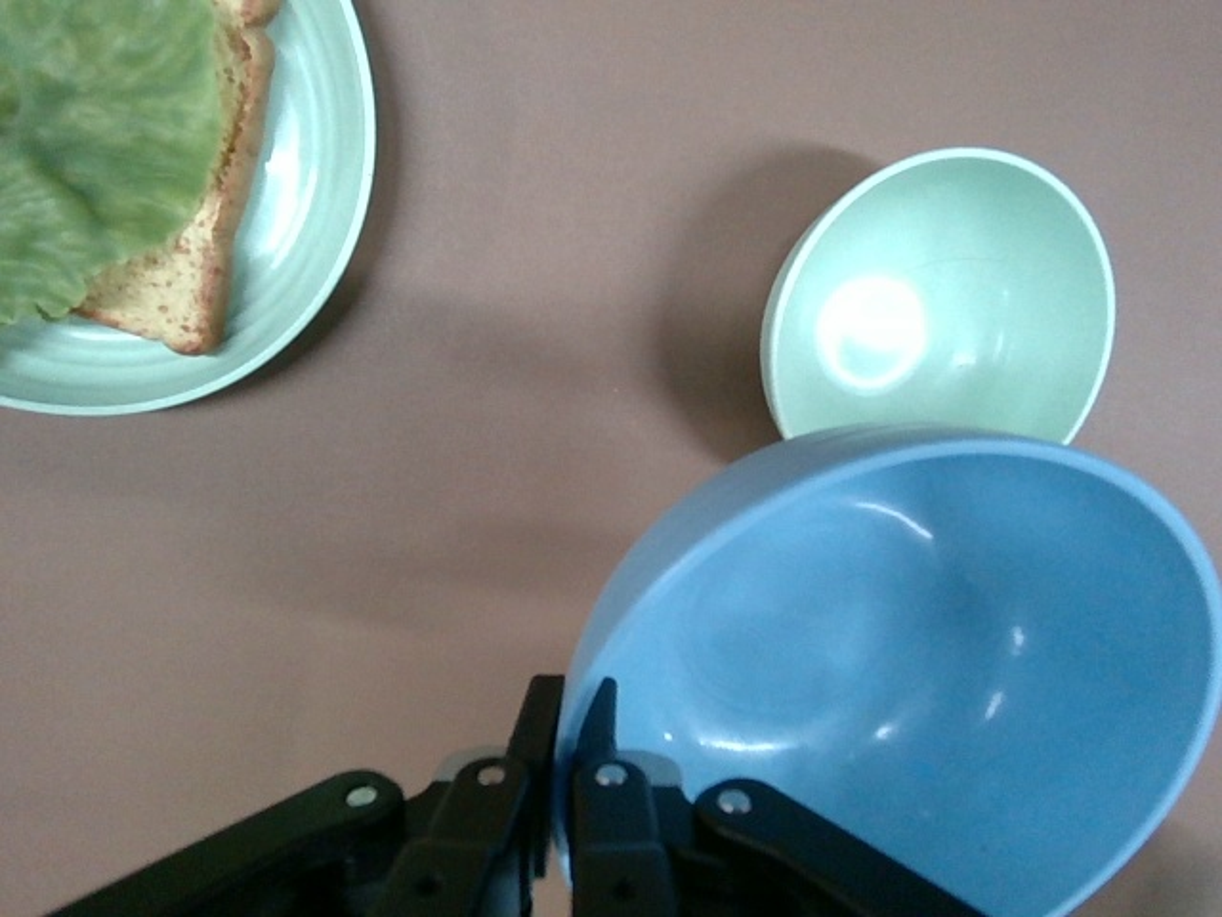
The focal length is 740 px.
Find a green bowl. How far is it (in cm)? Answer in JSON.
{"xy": [948, 297], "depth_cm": 30.7}
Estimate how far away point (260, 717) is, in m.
0.319
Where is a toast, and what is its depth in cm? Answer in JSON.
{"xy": [167, 295], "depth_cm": 24.6}
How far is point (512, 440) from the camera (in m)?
0.304
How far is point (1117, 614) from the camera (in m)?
0.151
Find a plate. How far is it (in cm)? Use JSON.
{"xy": [62, 367], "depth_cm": 25.7}
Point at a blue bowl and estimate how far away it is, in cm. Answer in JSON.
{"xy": [936, 631], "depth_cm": 18.3}
